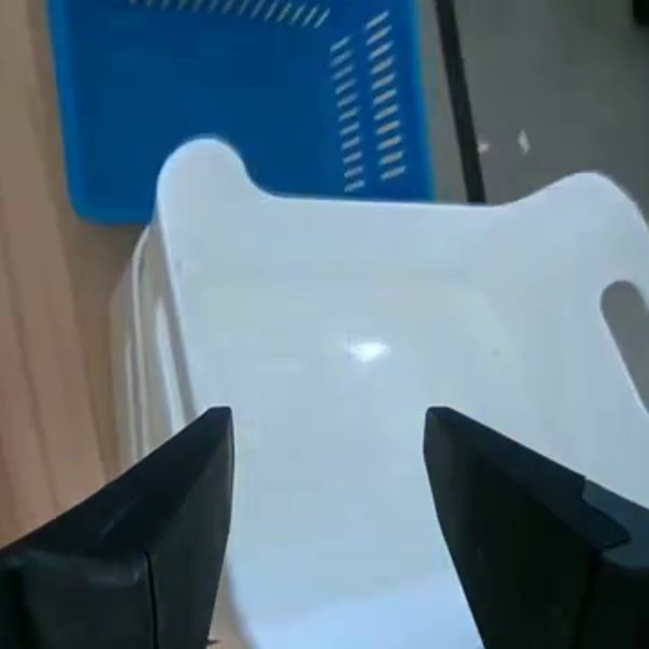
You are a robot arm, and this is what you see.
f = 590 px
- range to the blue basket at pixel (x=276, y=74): 45 centimetres
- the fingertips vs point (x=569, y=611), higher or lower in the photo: higher
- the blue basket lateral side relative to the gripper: left
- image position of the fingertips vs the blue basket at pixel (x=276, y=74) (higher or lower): lower
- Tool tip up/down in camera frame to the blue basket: up
